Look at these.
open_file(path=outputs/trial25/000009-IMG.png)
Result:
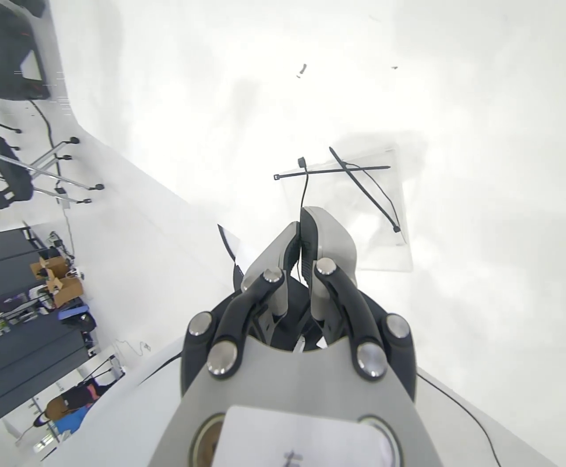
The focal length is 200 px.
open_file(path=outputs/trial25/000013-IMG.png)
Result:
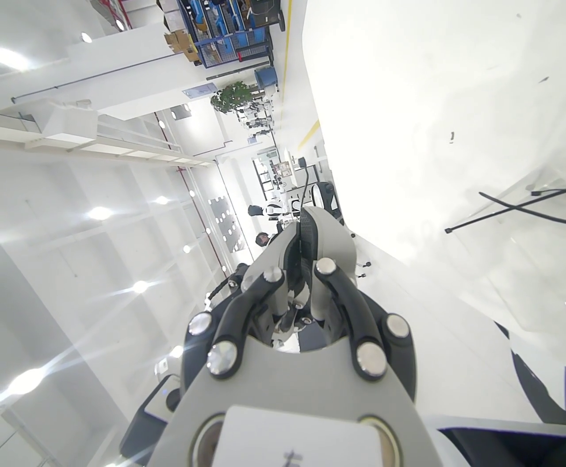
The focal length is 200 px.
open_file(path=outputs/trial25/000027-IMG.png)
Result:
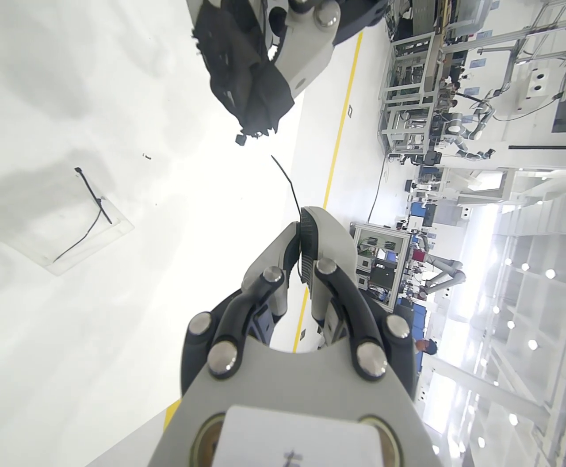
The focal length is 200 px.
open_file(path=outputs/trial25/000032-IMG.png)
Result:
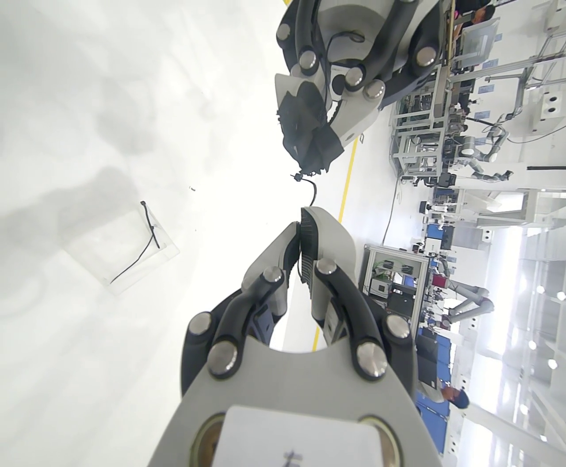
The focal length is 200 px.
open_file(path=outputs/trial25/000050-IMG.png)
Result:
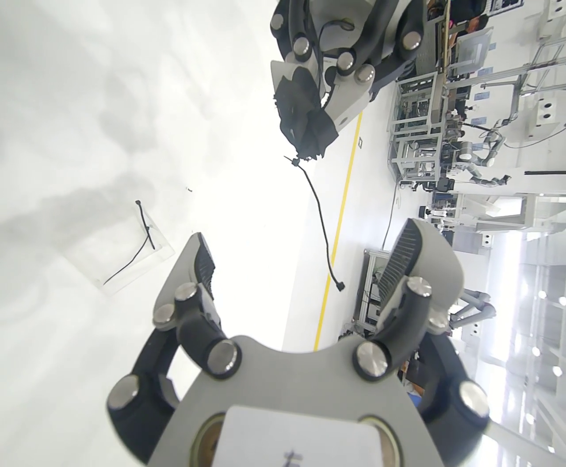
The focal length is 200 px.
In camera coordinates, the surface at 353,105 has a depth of 113 mm.
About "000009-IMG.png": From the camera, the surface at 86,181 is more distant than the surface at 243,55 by 1849 mm.
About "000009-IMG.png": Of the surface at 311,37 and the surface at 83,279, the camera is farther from the surface at 83,279.
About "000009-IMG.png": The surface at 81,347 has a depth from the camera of 3274 mm.
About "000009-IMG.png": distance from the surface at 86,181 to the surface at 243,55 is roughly 2856 mm
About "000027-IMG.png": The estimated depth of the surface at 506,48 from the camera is 3060 mm.
